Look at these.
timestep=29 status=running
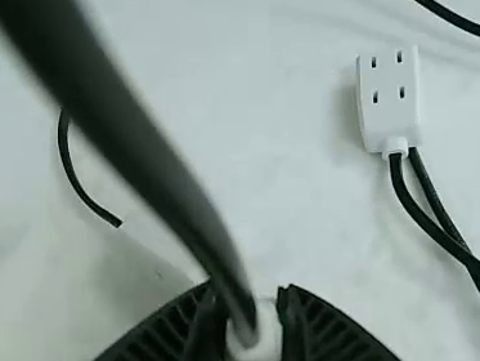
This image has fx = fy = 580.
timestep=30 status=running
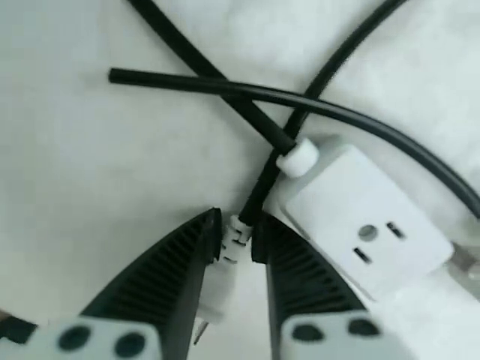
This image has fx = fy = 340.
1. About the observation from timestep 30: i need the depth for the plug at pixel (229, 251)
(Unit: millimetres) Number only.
130
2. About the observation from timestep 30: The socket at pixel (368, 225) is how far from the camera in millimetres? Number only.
115
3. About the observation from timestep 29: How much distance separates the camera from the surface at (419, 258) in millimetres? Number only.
228
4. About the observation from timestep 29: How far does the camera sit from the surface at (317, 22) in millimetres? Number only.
328
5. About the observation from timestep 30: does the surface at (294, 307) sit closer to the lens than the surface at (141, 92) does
Yep.
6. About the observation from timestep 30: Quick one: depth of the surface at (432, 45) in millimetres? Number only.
105
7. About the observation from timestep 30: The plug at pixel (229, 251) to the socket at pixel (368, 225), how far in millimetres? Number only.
51
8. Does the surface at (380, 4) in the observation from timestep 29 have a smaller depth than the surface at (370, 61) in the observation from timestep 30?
Nope.
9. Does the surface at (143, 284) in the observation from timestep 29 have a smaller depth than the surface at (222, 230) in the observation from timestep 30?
Nope.
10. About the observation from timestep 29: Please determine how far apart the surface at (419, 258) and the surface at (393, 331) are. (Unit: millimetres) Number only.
34
